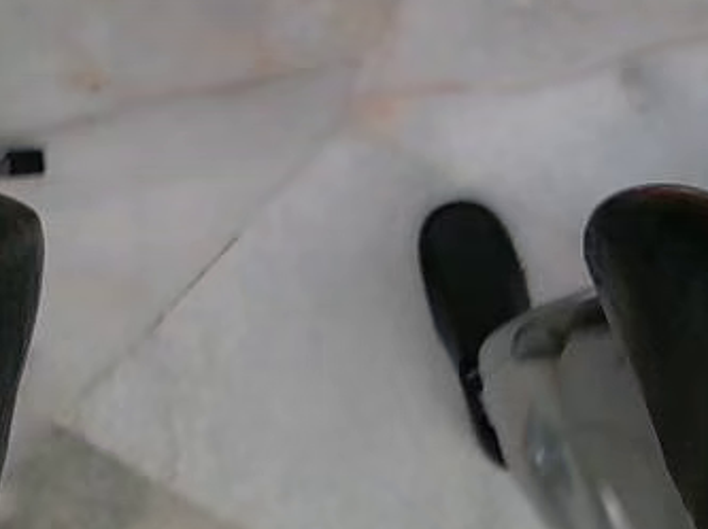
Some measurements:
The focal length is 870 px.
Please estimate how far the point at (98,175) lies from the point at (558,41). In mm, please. 352
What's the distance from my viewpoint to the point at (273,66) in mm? 627
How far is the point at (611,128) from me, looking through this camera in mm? 626
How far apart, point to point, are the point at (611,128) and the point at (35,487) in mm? 513
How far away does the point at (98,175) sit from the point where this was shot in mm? 644
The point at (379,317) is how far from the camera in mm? 645
